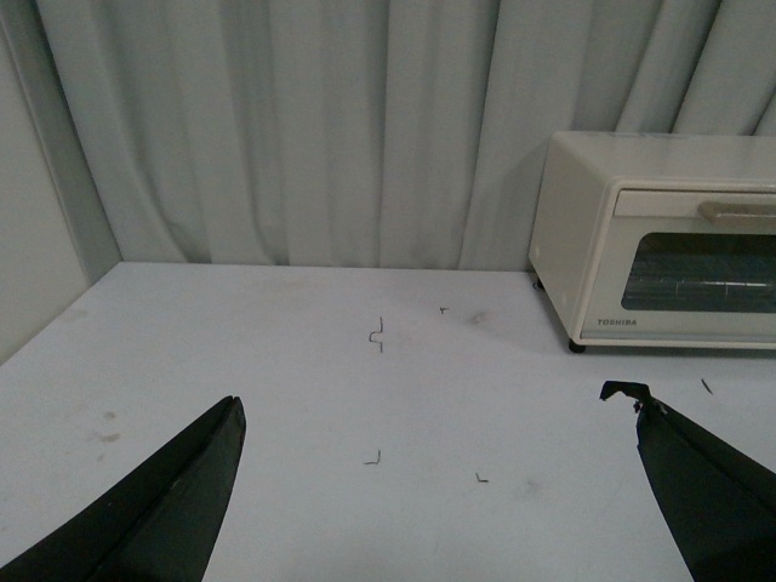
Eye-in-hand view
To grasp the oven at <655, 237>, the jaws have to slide right.
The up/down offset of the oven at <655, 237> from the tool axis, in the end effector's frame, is 10.6 cm down.
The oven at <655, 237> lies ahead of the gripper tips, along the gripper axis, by 34.0 cm.
